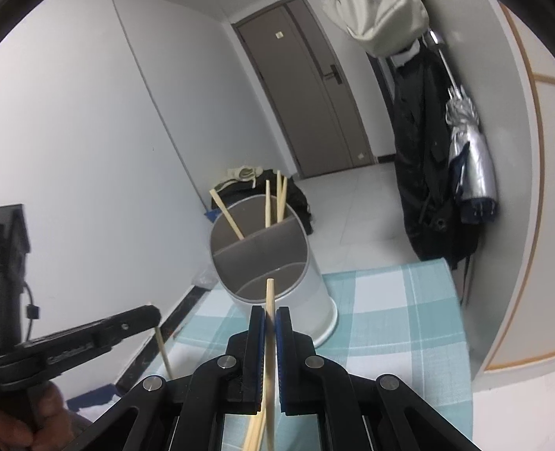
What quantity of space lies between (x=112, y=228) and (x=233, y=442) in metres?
1.055

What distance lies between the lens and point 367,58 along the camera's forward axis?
1761 millimetres

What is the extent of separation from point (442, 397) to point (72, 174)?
128.9cm

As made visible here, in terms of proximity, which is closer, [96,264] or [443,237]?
[443,237]

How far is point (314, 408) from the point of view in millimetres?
61

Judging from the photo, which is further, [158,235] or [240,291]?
[158,235]

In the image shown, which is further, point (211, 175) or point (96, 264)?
point (211, 175)

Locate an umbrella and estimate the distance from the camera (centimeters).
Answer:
(470, 163), 27.6 centimeters

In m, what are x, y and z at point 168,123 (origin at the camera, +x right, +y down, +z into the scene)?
(-0.661, -0.646, 1.290)

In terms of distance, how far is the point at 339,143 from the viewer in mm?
2374

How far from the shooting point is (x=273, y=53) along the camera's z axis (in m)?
2.070

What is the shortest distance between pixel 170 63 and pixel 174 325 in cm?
172.6

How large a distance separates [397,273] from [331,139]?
2.309m

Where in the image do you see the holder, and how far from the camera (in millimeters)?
(264, 262), 280 millimeters

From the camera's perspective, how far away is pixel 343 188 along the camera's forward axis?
6.527ft

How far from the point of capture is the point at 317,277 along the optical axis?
10.24 inches

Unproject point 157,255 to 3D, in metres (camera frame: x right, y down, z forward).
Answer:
(-0.614, 0.142, 1.118)

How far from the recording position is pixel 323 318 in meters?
0.272

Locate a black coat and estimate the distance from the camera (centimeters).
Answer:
(428, 167), 36.9 centimeters

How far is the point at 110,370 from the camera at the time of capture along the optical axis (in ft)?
2.416
